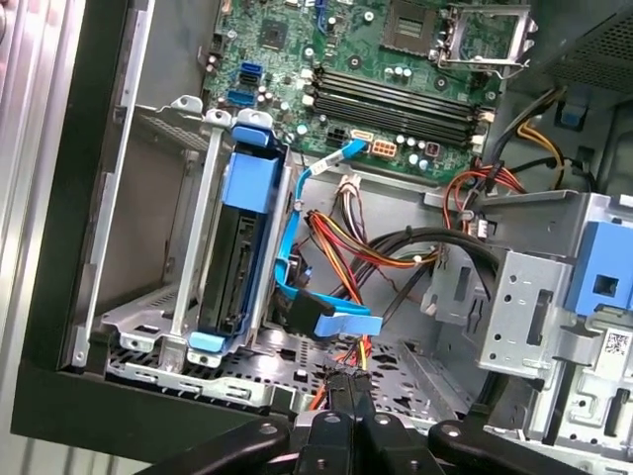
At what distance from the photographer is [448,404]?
0.230m

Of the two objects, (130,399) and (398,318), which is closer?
(130,399)

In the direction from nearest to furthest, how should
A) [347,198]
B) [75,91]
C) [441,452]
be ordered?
[441,452], [75,91], [347,198]

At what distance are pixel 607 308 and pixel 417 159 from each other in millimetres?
181

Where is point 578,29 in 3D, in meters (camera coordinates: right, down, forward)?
(0.168, -0.136, 0.248)

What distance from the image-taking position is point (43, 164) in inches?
13.74

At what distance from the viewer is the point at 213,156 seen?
0.644 ft

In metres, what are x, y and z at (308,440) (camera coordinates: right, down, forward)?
(-0.002, 0.054, 0.106)

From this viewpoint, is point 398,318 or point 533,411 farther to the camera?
point 398,318

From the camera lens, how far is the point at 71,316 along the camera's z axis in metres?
0.183

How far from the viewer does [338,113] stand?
0.324 metres

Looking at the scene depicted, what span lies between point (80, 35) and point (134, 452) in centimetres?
19.5

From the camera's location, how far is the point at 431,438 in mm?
109

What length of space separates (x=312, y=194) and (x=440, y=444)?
0.260 metres

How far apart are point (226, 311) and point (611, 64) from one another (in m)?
0.303

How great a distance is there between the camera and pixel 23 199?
0.350 meters

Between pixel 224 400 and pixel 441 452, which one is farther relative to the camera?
pixel 224 400

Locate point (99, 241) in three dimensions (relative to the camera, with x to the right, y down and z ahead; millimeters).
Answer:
(-104, 0, 186)

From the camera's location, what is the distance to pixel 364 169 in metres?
0.340

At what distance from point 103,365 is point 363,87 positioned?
27.3cm

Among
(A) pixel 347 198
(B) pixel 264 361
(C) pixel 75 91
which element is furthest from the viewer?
(A) pixel 347 198

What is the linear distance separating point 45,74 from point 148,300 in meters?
0.244

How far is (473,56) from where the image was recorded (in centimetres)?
32.4
